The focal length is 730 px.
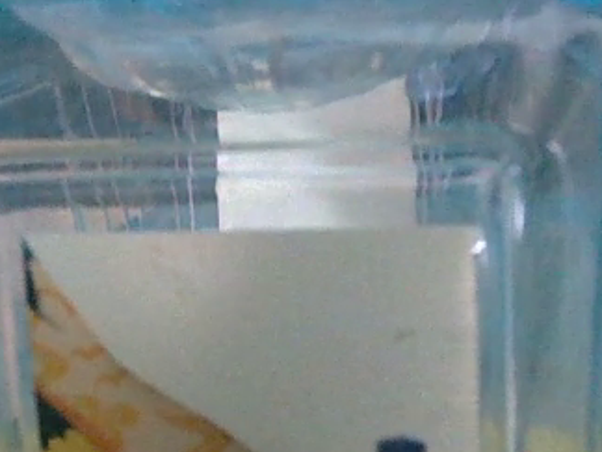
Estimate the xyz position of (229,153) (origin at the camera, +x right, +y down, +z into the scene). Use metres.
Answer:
(-0.006, -0.006, 0.056)

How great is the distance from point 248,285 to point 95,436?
0.02 meters

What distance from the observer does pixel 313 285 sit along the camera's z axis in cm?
5.6

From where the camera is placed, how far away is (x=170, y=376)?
0.185 feet

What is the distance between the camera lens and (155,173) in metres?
0.06

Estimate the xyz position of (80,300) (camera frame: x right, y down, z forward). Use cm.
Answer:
(-1.7, 0.6, 5.6)

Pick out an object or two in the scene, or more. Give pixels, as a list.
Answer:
- clear bottle (287, 294)

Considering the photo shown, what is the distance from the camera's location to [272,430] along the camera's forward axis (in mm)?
57

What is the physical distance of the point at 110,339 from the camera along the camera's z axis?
0.184 feet

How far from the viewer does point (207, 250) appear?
56mm

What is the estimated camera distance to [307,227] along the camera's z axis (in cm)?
5.6

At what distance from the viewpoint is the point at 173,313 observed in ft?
0.18

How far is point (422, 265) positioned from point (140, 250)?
0.071ft

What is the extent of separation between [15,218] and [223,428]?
0.91 inches
